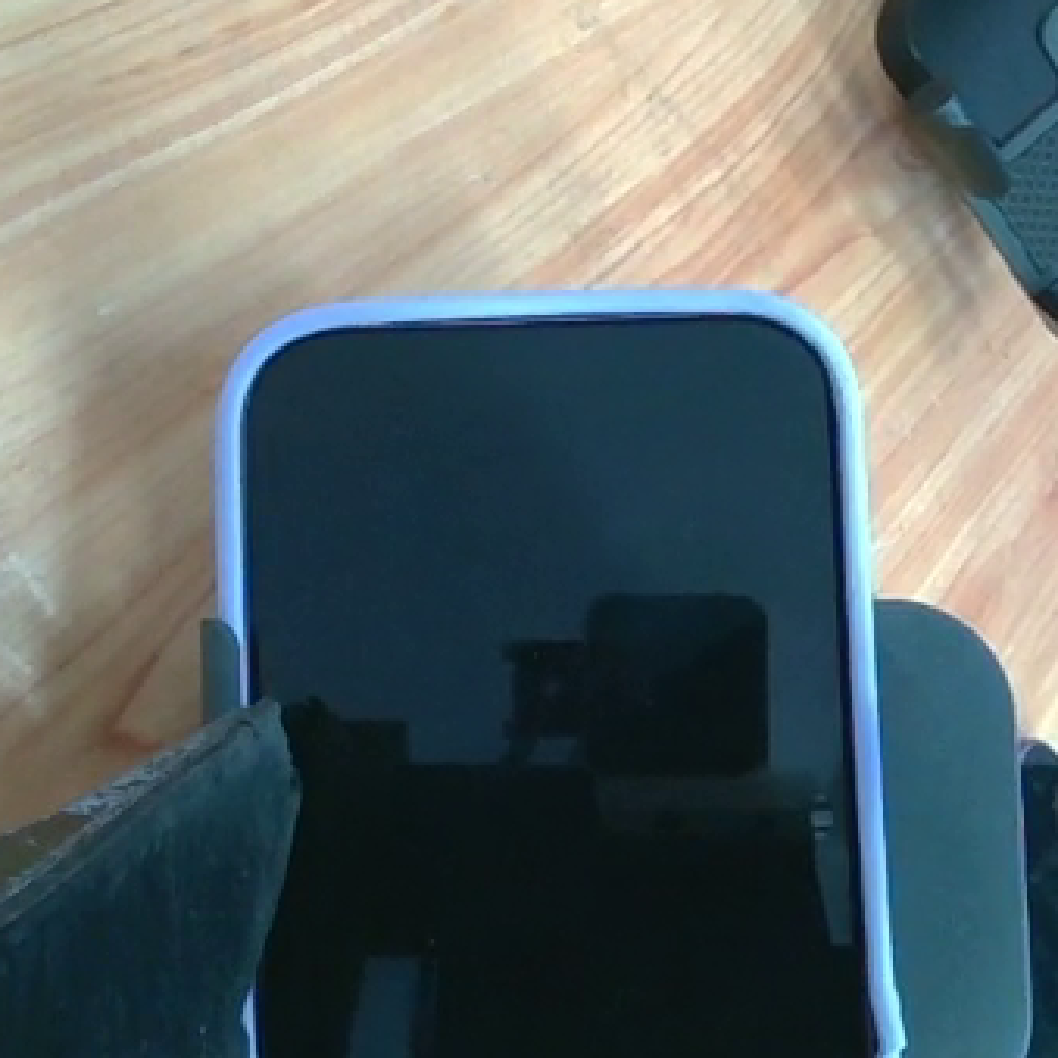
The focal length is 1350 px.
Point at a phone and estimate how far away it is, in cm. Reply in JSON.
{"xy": [544, 516], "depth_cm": 15.1}
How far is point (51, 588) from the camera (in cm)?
16.3
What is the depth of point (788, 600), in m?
0.151
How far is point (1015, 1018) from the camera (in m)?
0.169
